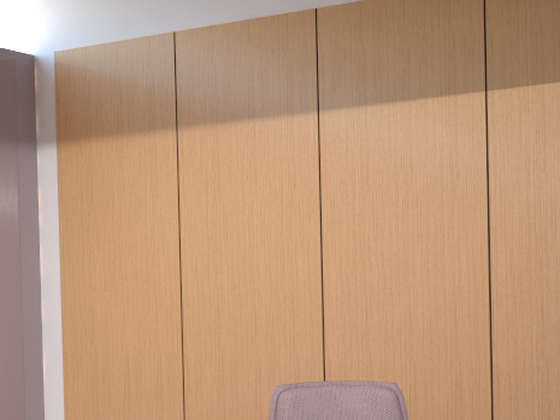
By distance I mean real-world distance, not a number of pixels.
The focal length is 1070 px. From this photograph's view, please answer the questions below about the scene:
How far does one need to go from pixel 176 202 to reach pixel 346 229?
1.30 m

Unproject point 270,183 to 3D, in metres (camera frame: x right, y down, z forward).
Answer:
(-0.07, -0.18, 7.24)

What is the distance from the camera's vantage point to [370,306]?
22.6 feet

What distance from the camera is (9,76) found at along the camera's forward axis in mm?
7903

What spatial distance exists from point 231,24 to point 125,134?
3.67ft

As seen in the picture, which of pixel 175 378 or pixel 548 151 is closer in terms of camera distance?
pixel 548 151

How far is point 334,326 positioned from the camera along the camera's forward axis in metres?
7.01

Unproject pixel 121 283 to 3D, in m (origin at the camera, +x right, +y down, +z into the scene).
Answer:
(-1.16, 0.54, 7.76)

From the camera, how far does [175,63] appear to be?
25.0ft

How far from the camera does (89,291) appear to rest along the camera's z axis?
788cm

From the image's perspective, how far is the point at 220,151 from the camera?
742 centimetres

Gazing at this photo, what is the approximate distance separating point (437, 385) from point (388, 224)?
1.05 meters

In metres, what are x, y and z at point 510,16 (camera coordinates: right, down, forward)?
(1.33, -1.13, 6.58)

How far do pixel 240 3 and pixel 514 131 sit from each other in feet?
6.83

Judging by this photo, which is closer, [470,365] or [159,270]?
[470,365]

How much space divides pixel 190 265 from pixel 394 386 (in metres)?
3.72

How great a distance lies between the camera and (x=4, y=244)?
7.74 meters

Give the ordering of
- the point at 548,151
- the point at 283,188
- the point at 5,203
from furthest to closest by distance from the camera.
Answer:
1. the point at 5,203
2. the point at 283,188
3. the point at 548,151

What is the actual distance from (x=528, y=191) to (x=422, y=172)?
652 mm

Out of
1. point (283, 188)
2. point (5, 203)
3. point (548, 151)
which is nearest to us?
point (548, 151)

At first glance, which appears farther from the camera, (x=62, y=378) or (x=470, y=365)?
(x=62, y=378)

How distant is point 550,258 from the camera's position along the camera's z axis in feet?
21.1

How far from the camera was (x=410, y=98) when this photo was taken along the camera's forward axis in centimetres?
683
